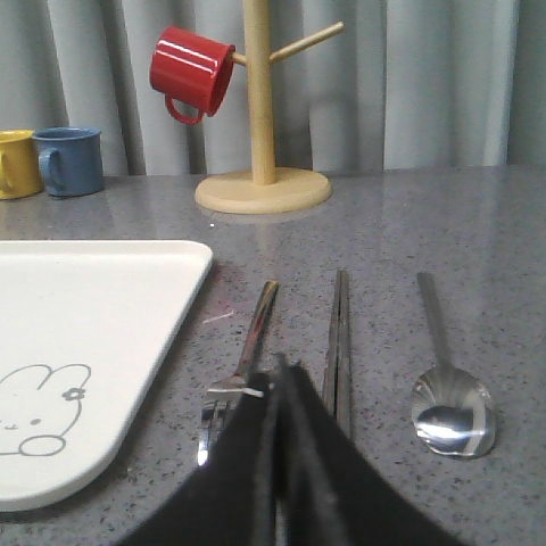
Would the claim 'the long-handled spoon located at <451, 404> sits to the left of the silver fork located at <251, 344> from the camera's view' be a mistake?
yes
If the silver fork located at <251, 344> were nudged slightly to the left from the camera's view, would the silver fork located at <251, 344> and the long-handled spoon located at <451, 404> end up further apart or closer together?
further apart
